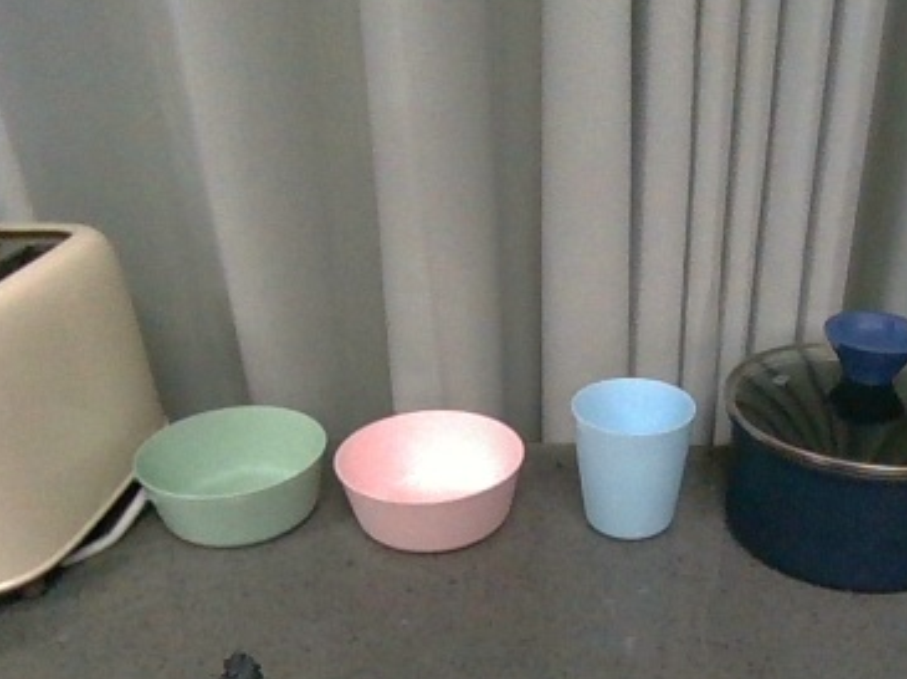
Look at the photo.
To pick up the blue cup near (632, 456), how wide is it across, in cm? 6.6 centimetres
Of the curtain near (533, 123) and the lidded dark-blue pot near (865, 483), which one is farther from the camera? the curtain
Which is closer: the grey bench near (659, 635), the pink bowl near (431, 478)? the grey bench
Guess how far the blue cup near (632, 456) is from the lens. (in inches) 23.0 inches
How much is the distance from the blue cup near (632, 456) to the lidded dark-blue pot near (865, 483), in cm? 13.5 centimetres
